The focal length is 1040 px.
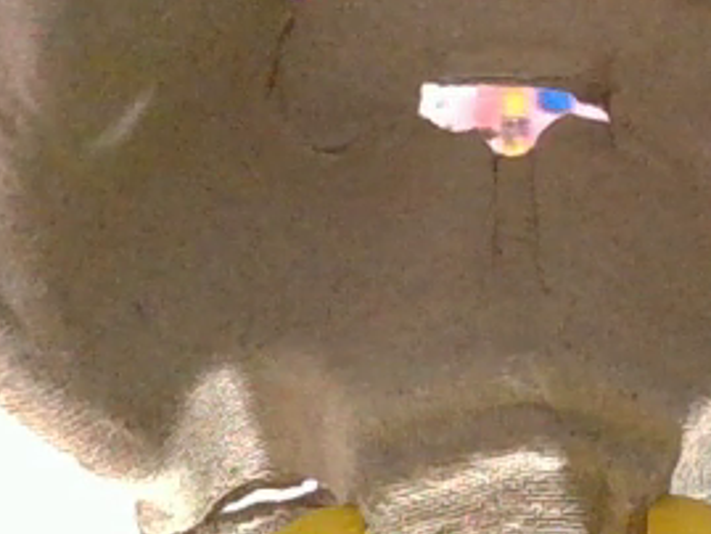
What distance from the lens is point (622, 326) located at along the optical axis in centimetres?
9.4

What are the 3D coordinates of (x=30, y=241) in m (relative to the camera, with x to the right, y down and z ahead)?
(-0.026, -0.002, 0.089)

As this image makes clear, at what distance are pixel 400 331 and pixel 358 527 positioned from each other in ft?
0.058

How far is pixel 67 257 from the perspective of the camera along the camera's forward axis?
0.302 ft

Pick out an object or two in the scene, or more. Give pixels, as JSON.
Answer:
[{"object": "pulp carrier", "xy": [492, 67]}]

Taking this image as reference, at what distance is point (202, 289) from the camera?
99mm

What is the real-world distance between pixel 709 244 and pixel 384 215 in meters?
0.032

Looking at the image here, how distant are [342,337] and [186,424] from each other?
0.052ft

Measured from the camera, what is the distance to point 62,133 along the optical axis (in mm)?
89

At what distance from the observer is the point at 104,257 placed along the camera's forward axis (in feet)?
0.311

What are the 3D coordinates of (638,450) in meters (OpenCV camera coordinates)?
(0.025, 0.016, 0.090)

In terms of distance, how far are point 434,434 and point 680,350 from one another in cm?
2.4

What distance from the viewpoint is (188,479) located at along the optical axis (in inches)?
3.83

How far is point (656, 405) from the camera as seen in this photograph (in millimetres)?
90

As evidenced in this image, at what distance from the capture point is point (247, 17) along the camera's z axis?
0.101 m
